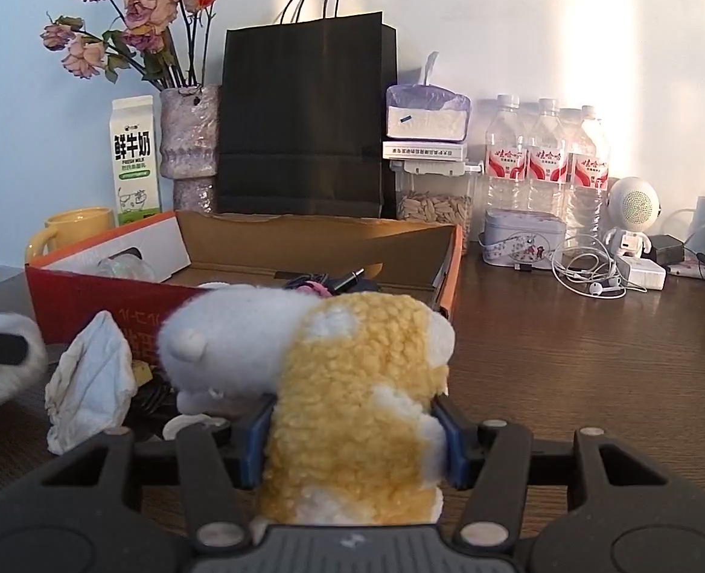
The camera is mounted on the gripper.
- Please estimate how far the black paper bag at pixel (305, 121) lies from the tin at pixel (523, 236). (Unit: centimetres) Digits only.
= 33.1
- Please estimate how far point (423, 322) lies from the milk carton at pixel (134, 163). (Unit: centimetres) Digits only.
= 64.2
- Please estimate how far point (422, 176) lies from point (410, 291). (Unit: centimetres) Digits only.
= 19.1
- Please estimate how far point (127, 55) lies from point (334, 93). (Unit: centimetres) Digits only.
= 38.4
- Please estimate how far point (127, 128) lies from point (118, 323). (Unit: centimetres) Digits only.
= 46.5
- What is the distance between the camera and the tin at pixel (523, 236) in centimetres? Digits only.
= 53.5
